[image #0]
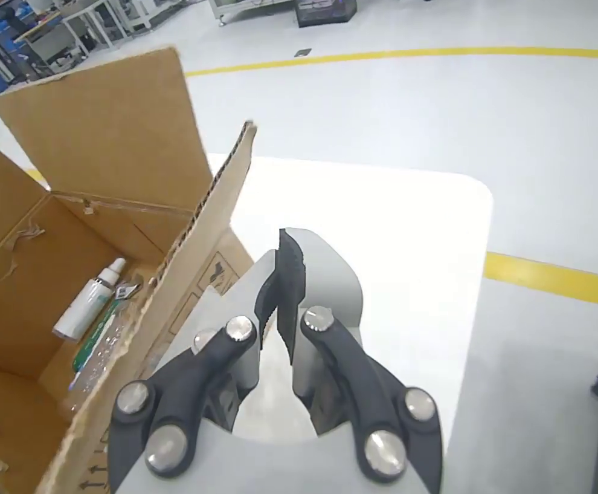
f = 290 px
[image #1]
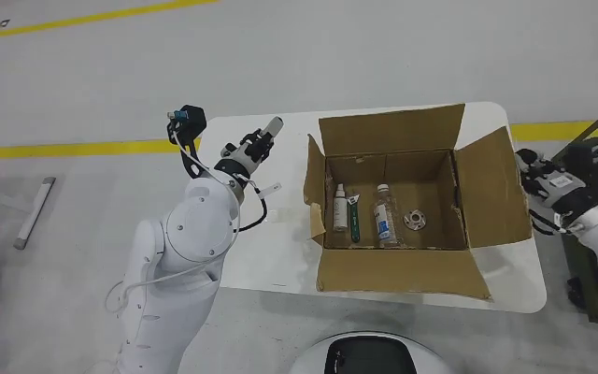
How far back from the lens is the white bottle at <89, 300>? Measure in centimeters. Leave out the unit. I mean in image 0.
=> 39.6
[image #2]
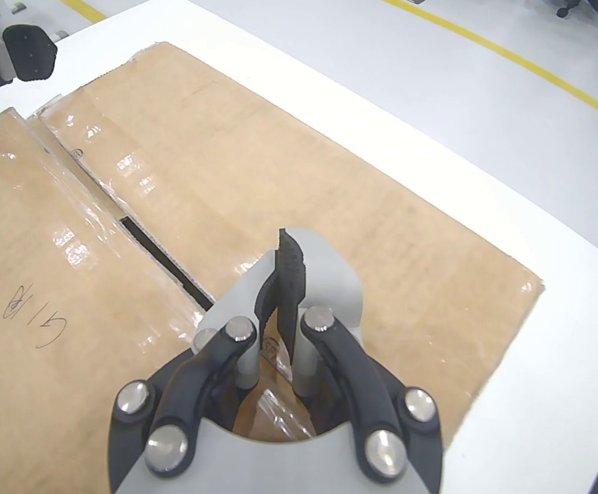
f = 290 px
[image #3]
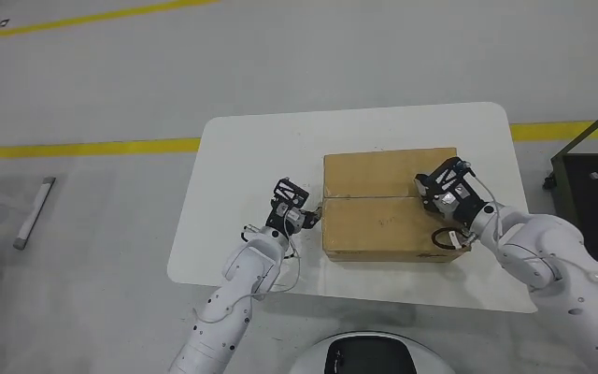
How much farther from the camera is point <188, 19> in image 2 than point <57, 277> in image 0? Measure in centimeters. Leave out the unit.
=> 17.2
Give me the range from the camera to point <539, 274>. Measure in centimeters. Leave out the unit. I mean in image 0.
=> 89.0
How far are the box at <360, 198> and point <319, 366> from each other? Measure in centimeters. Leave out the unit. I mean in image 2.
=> 10.4
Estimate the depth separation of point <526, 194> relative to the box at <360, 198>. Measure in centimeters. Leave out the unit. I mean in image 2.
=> 101.1
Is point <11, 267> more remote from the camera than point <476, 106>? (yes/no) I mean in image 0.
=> No.
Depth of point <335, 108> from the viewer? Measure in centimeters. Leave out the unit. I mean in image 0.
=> 166.8
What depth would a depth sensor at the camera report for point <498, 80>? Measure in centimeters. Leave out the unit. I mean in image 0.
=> 147.8
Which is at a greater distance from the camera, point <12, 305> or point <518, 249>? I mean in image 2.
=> point <518, 249>
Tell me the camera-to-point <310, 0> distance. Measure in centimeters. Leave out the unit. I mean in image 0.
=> 237.2
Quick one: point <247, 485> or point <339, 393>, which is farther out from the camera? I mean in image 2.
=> point <339, 393>
